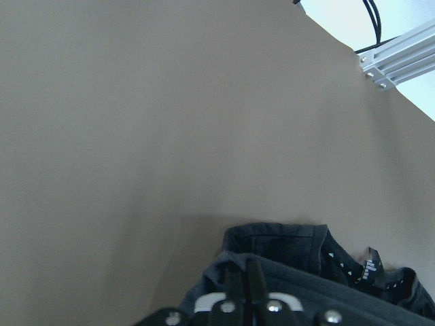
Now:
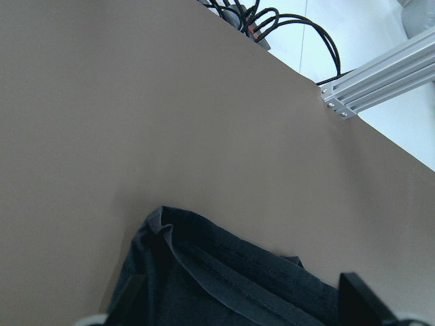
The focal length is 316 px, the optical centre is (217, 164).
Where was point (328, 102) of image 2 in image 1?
[367, 72]
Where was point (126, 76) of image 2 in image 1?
[161, 36]
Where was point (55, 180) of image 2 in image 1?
[92, 142]
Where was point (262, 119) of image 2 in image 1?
[299, 87]
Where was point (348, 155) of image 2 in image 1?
[384, 129]
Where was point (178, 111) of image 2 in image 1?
[213, 75]
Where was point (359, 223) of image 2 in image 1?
[392, 199]
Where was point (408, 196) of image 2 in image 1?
out of view
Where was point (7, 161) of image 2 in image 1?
[44, 120]
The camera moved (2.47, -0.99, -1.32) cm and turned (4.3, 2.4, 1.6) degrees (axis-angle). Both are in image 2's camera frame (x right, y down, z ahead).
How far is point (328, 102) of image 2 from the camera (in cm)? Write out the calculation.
In image 1: (367, 72)
Lens distortion: small
Without the rotation = (367, 72) rotated by (-4.3, -2.4, -1.6) degrees = (346, 95)
Disparity in x = 346 - 328 = 18 px
Pixels from centre = 346 - 217 = 129 px
Depth = (focal length · move right - pixels from centre · move ahead) / disparity = (316 · 2.47 - 129 · (-1.32)) / 18 = (780.52 - (-170.28)) / 18 = 950.8 / 18 = 52.8 cm
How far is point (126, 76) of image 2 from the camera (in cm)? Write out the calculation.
In image 1: (161, 36)
Lens distortion: small
Without the rotation = (161, 36) rotated by (-4.3, -2.4, -1.6) degrees = (146, 64)
Disparity in x = 146 - 126 = 20 px
Pixels from centre = 146 - 217 = -71 px
Depth = (focal length · move right - pixels from centre · move ahead) / disparity = (316 · 2.47 - (-71) · (-1.32)) / 20 = (780.52 - 93.72) / 20 = 686.8 / 20 = 34.3 cm
